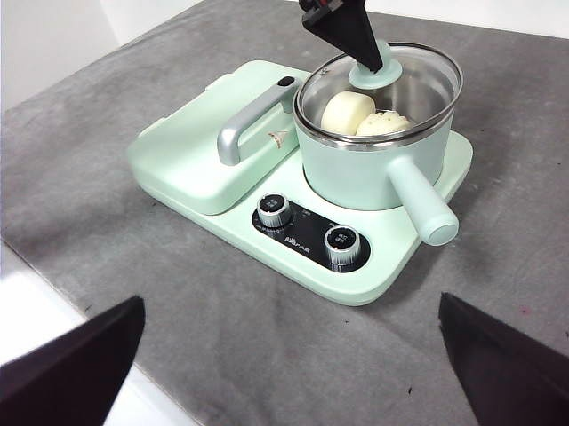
the small mint-green cylindrical steamer pot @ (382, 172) distance from fingertips: 26.4 cm.
